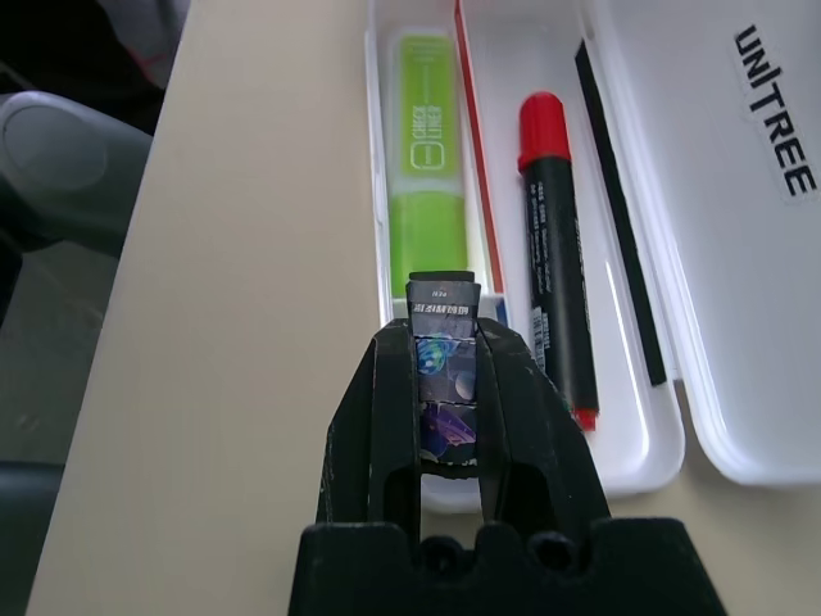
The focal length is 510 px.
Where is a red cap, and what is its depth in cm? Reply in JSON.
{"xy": [543, 131], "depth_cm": 18.1}
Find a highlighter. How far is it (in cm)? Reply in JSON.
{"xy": [426, 189], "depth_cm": 17.3}
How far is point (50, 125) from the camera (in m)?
0.310
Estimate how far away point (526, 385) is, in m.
0.095
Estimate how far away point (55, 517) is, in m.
0.138
